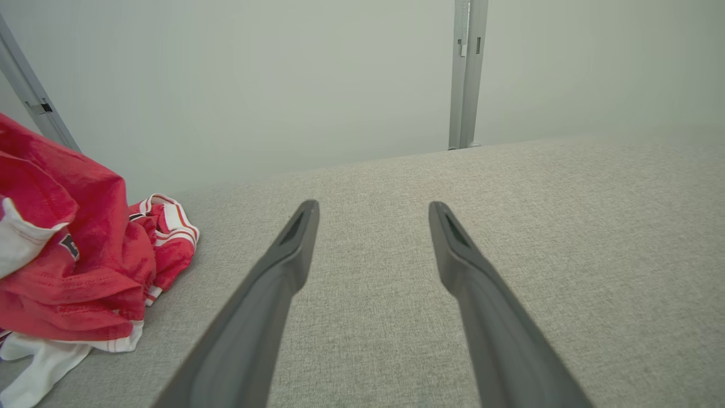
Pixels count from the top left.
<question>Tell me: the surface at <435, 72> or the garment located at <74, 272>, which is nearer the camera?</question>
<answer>The garment located at <74, 272>.</answer>
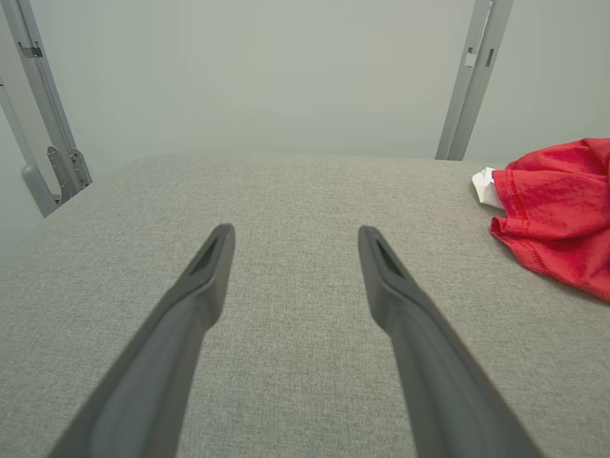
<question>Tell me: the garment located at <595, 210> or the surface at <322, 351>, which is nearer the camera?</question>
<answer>The surface at <322, 351>.</answer>
